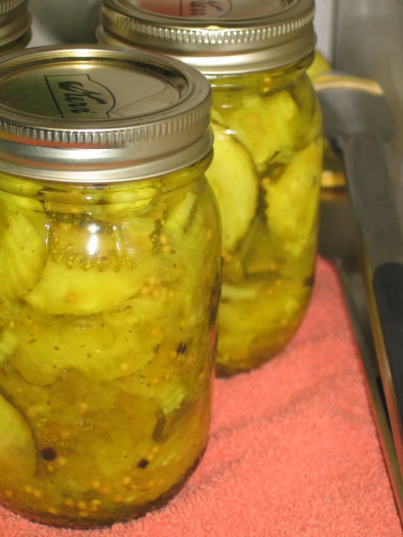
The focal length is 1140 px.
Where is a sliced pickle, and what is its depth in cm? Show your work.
Pixel: (84, 349)
Opposite edges: (13, 357), (158, 344)
Size in the image = sqrt((158 - 13)**2 + (357 - 344)**2) = 146 px
Actual size ~ 4.1 cm
Distance = focal length * actual size / size in the image = 1140 * 4.1 / 146 = 32.0 cm
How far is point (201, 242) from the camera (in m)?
0.331
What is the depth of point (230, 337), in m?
0.410
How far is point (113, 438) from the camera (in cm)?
33.7
